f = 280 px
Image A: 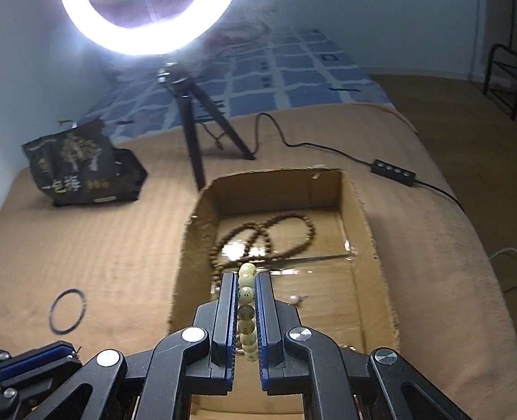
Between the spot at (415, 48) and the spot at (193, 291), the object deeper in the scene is the spot at (415, 48).
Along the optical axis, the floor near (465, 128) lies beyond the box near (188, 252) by 728 mm.
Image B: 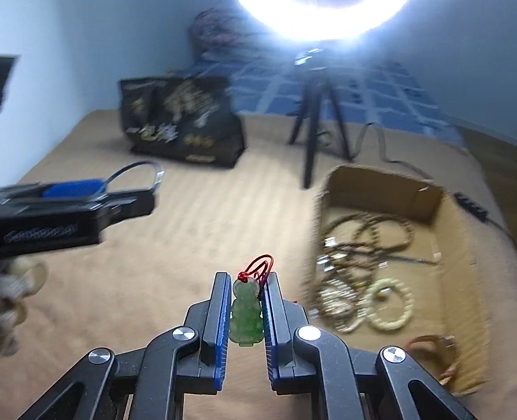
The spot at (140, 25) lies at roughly 721 mm from the camera.
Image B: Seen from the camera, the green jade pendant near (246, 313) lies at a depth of 112 mm.
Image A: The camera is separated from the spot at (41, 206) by 466 mm.
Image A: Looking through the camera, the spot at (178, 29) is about 268 mm away.
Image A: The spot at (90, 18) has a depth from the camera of 252 mm.
